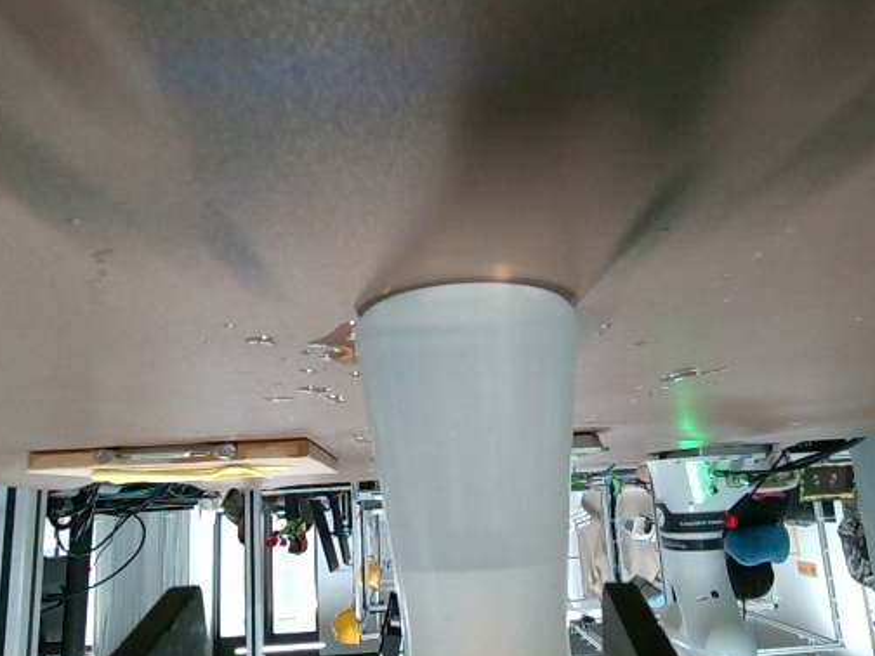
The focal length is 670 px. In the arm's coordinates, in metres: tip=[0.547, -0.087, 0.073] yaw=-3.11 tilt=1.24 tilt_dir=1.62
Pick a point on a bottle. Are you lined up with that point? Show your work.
Bottle: at (464, 446)
Spot straight below the gripper: (395, 274)
Offset right in the picture ≈ 0.017 m
Offset up in the picture ≈ -0.012 m
Picture right, in the arm's axes = (cos(yaw), sin(yaw)) = (cos(-3.11), sin(-3.11)) = (-1.000, -0.032)
Picture up, in the arm's axes = (-sin(yaw), cos(yaw)) = (0.032, -1.000)
Move = offset right × picture right + offset up × picture up = 0.017 × (-1.000, -0.032) + (-0.012) × (0.032, -1.000) = (-0.017, 0.011) m
Goal = tip + move = (0.547, -0.087) + (-0.017, 0.011) = (0.530, -0.076) m
Distance to move = √((-0.017)² + 0.011²) = 0.02025 m
Lined up (within 0.02 m)? 0.02025 ≥ 0.02, so no
